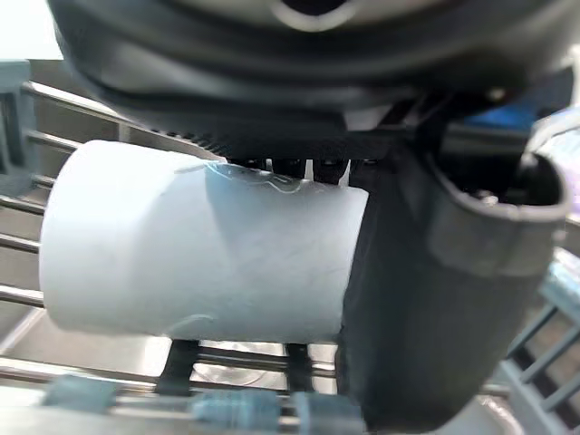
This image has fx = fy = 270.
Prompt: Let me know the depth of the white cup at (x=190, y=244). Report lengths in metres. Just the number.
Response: 0.074

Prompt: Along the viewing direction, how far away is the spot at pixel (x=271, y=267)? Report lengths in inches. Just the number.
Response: 3.0

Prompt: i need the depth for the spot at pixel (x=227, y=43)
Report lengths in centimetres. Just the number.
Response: 3.9

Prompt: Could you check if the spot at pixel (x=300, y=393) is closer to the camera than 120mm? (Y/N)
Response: Y

